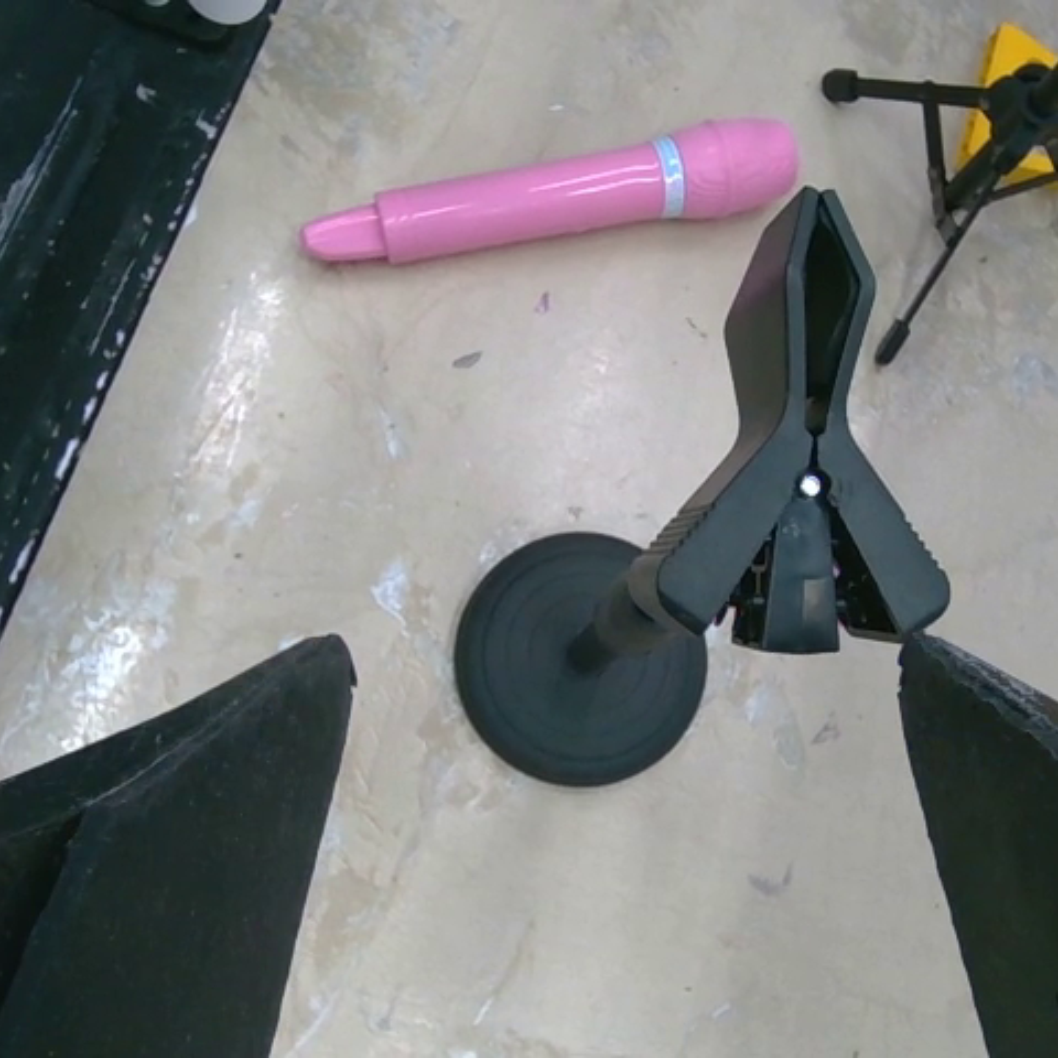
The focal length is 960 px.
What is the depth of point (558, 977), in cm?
39.2
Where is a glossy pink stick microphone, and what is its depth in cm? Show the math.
Position in the image: (713, 170)
Opposite edges: (315, 255), (796, 151)
Span in the image = sqrt((796 - 315)^2 + (255 - 151)^2) = 492 px
Real span: about 23.0 cm
Depth = focal length * real span / span in the image = 960 * 23.0 / 492 = 44.9 cm
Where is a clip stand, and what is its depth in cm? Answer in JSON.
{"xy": [790, 549], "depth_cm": 16.2}
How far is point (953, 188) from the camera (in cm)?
48.2
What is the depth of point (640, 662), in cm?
41.4
